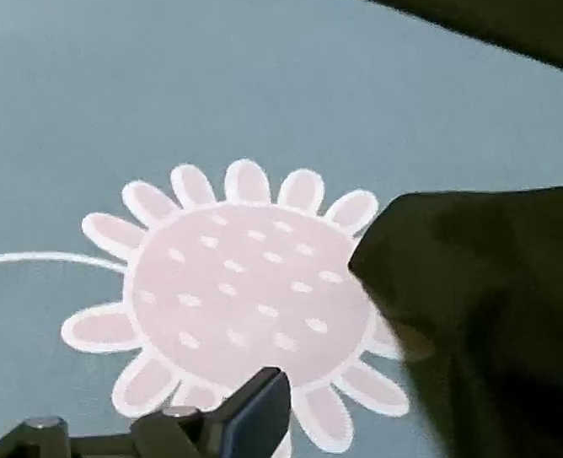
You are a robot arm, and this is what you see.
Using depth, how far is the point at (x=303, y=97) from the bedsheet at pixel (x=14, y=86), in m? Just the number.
0.16
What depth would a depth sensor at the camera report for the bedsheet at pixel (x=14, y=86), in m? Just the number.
0.32
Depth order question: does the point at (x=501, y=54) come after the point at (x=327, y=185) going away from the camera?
yes
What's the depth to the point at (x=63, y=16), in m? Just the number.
0.36
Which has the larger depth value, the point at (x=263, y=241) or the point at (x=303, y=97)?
point at (x=303, y=97)
